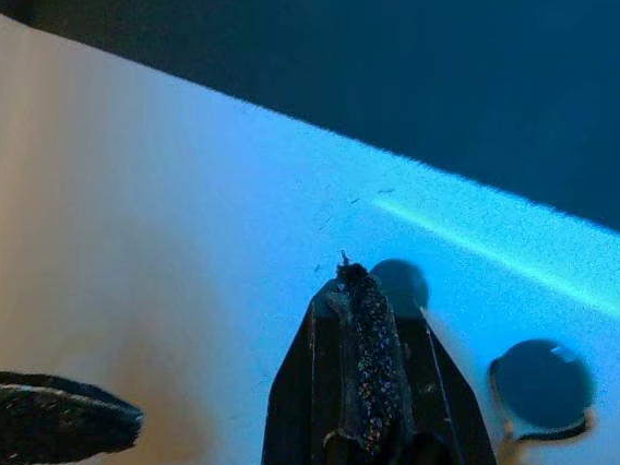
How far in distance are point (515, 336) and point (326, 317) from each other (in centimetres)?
4.5

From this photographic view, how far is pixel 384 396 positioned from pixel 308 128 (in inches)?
3.79

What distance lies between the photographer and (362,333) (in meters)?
0.081

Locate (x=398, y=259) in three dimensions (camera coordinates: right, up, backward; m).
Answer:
(0.024, -0.007, -0.119)

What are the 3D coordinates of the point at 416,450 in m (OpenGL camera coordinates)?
(0.016, -0.033, -0.067)

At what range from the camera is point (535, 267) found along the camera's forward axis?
10.0 centimetres

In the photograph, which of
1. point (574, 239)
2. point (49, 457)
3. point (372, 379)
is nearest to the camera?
point (372, 379)

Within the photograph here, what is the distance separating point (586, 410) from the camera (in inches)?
3.49

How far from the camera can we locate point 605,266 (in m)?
0.092

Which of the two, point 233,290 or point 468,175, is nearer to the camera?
point 468,175

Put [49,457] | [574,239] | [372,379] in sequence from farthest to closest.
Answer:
[49,457] > [574,239] > [372,379]

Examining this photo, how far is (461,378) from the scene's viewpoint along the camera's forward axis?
0.077 m

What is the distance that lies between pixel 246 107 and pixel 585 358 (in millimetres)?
131

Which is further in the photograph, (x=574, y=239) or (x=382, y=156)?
(x=382, y=156)

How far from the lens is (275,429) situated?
0.225 feet

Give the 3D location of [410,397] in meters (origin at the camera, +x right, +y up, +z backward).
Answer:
(0.016, -0.027, -0.071)

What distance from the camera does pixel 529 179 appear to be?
0.105 m

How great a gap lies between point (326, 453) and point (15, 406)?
0.099 m

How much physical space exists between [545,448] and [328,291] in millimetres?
56

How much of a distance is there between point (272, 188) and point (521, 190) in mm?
76

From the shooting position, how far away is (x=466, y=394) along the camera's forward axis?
0.243 ft

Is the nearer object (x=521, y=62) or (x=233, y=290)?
(x=521, y=62)

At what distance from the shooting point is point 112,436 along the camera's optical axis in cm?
12.8
